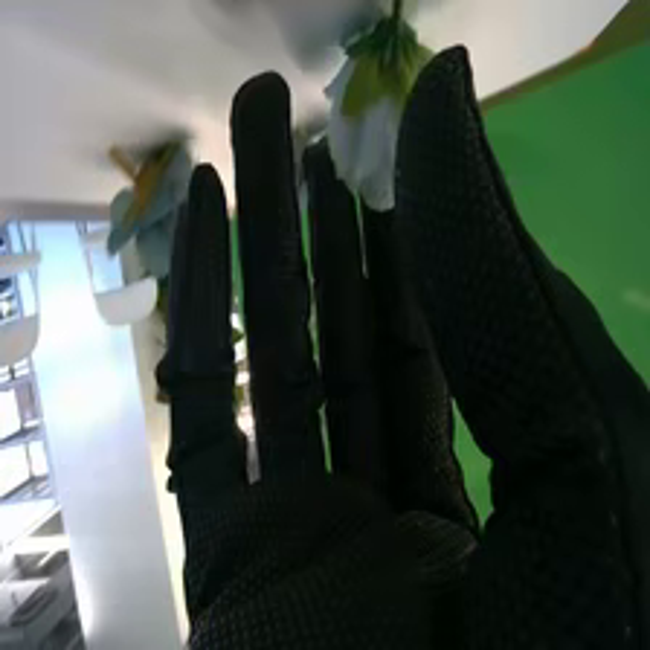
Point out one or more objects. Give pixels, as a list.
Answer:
- white flower (364,146)

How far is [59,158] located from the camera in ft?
0.460

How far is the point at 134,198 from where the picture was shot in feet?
0.501
